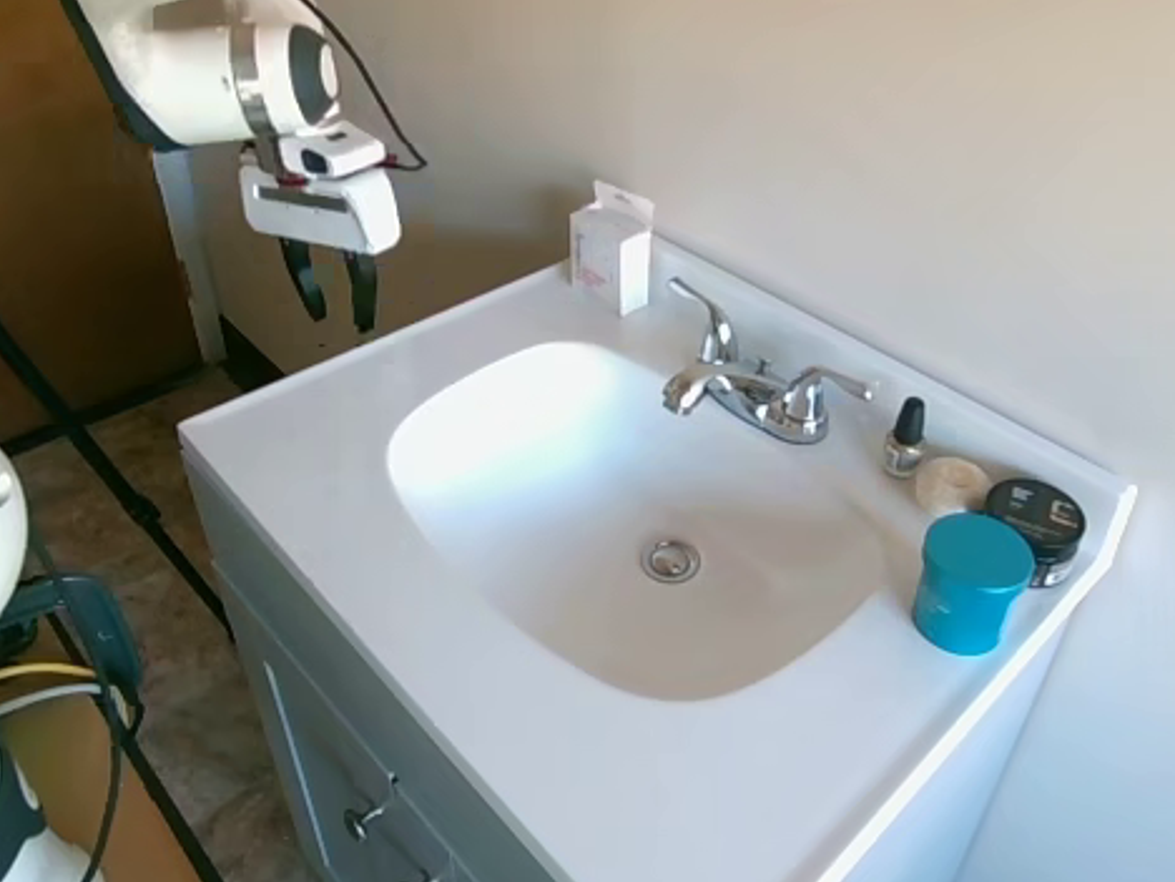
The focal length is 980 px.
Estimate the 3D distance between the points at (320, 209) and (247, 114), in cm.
15.5
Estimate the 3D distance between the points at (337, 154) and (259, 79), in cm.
11.5
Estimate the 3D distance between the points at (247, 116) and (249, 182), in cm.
20.4
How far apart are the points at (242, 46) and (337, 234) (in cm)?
20.8
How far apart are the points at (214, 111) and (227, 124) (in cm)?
1.4
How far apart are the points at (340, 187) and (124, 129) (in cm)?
18.2
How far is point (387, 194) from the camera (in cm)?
94.0
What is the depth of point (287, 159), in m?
0.919
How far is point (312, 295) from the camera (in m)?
1.047
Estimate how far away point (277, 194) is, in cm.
99.3
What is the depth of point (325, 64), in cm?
84.9
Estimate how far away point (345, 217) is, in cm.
93.9
